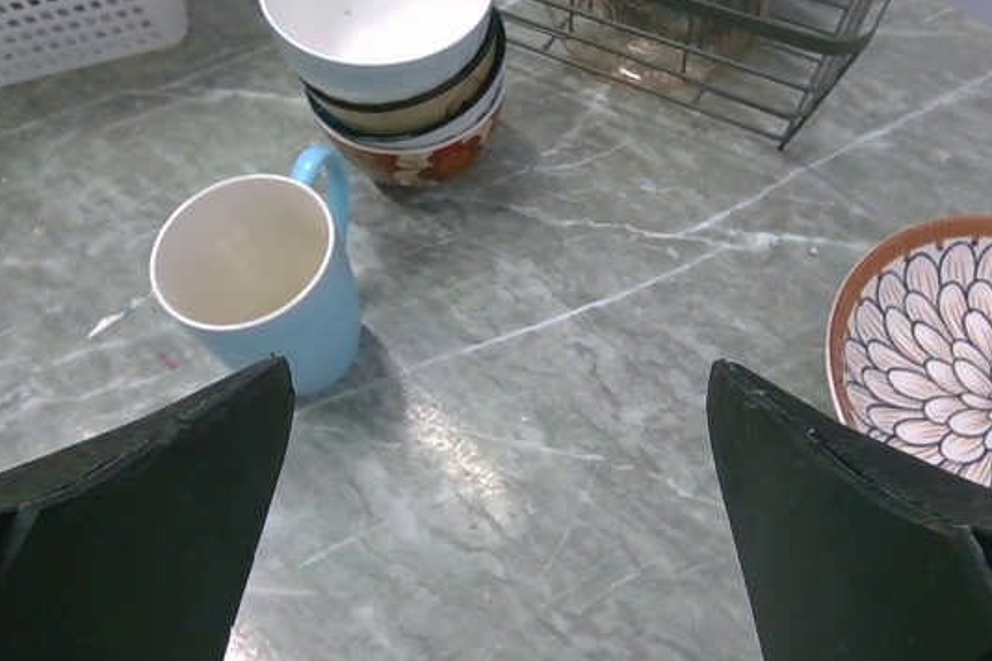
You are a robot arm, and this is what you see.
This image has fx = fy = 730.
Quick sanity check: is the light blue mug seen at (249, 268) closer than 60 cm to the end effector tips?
yes
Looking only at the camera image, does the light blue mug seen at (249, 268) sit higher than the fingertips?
yes
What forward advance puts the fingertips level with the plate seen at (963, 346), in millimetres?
148 mm
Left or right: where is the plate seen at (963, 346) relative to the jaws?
right
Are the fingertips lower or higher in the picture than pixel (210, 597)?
higher
